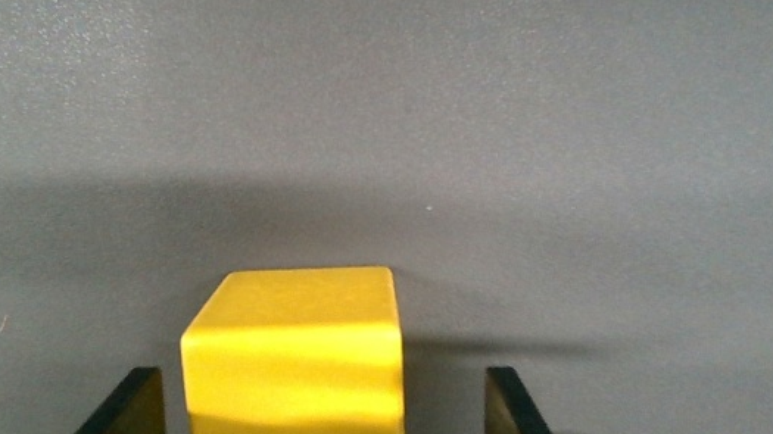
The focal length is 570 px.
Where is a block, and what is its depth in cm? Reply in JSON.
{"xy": [295, 405], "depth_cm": 12.4}
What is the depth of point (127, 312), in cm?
17.6
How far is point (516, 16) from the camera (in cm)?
16.4
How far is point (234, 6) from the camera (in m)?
0.164
